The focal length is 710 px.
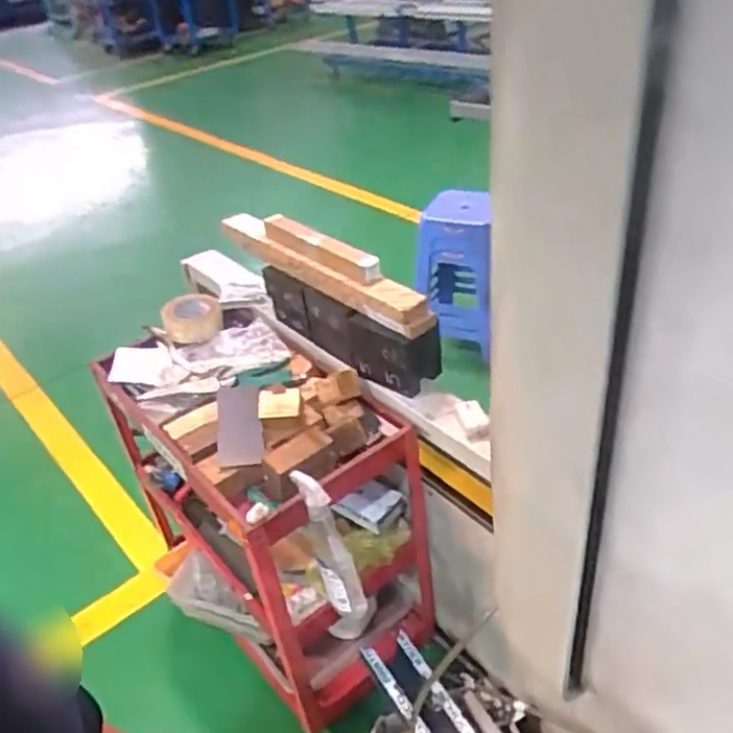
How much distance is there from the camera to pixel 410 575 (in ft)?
5.700

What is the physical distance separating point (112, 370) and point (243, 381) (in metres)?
0.305

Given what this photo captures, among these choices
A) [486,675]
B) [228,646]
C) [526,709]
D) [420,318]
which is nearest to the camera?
[420,318]

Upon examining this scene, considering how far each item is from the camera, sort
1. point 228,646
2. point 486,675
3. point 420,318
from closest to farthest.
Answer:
point 420,318
point 486,675
point 228,646

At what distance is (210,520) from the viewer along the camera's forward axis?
160.1cm

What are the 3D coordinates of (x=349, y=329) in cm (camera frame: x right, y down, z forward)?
(-3.4, -7.3, 138.5)

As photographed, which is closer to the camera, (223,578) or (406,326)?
(406,326)

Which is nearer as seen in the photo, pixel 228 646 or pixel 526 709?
pixel 526 709

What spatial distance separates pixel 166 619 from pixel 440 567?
822 millimetres

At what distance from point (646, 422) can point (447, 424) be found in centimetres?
108.9

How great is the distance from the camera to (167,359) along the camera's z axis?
5.123 feet

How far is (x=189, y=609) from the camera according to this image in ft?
5.397

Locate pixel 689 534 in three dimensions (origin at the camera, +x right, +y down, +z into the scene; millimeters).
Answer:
(83, 43, 182)

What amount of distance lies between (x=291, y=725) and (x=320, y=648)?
0.586 feet

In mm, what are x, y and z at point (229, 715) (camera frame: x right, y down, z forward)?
(-330, 840, 1702)

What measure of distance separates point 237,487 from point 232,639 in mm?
667

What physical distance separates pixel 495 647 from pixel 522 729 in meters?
0.181

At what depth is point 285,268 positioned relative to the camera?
4.946ft

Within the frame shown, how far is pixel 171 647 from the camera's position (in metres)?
1.793

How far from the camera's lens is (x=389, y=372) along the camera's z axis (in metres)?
1.335

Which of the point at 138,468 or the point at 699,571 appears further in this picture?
the point at 138,468

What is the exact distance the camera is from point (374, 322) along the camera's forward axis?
4.258 ft

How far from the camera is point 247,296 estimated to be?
1742 mm
